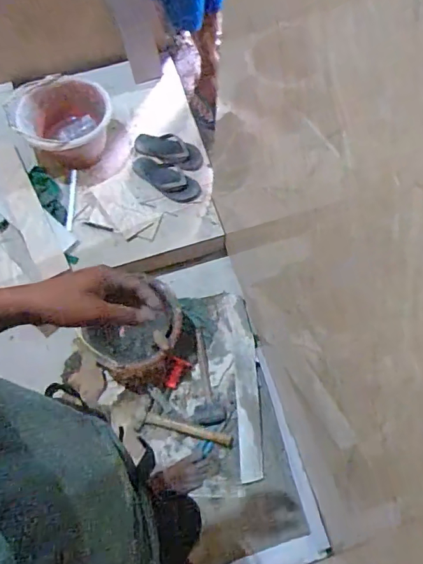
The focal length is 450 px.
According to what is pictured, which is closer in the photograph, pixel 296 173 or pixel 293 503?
pixel 293 503

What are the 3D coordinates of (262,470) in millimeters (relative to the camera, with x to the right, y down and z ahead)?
(150, 561, 1333)

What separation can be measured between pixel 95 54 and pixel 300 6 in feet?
2.634

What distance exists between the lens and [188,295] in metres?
1.572

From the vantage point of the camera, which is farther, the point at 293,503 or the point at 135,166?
the point at 135,166

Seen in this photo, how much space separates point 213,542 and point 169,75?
1586 millimetres

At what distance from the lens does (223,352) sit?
144.6 centimetres

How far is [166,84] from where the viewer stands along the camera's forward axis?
1678 millimetres

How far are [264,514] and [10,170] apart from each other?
1.385m

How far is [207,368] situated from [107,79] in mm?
1140

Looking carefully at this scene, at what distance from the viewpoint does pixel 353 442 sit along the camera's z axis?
4.388 ft

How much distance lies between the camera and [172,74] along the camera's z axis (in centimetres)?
169.3

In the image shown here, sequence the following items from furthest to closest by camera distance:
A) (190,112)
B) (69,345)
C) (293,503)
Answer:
(190,112), (69,345), (293,503)

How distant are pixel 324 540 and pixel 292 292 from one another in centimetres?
73.0

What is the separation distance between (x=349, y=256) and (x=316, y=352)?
33.2cm

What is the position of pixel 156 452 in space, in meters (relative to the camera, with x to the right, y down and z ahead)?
(-0.167, 0.517, 1.358)

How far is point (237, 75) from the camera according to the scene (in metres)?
1.497

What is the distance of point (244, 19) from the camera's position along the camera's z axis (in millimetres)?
1355

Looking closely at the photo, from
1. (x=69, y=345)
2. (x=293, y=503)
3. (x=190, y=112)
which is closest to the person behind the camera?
(x=293, y=503)

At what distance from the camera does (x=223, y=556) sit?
4.069 feet

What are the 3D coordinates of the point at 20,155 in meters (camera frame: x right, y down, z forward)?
(-0.663, -0.442, 1.561)

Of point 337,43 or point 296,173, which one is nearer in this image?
point 337,43

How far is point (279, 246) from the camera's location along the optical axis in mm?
1547
